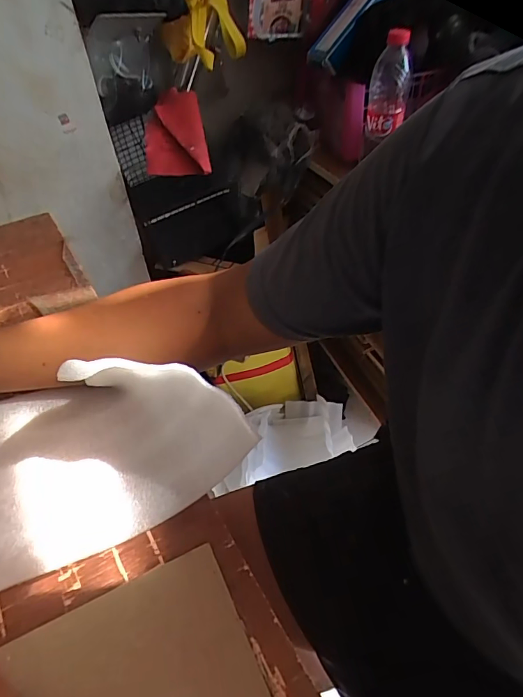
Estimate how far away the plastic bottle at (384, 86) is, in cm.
66.4
